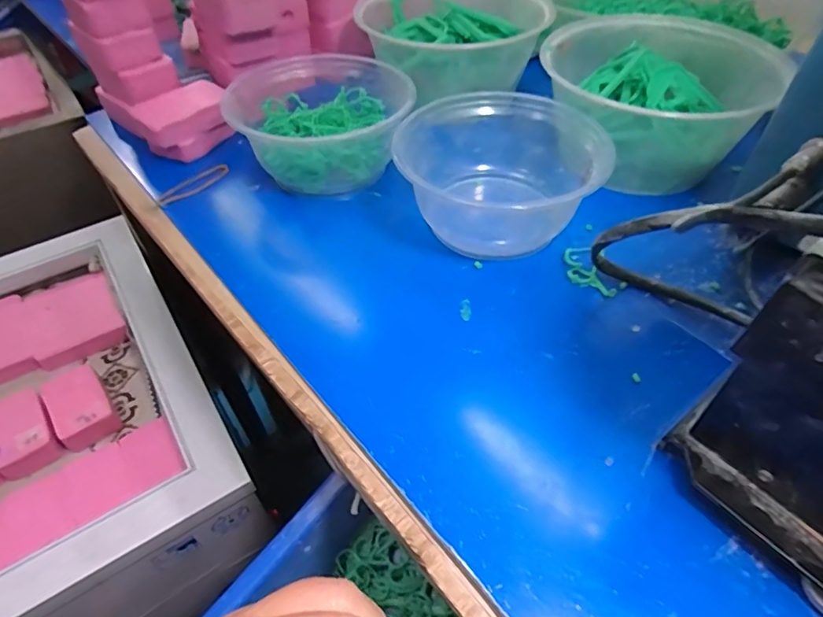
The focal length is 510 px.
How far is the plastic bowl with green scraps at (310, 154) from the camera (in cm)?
39.5
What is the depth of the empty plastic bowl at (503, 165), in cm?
35.1
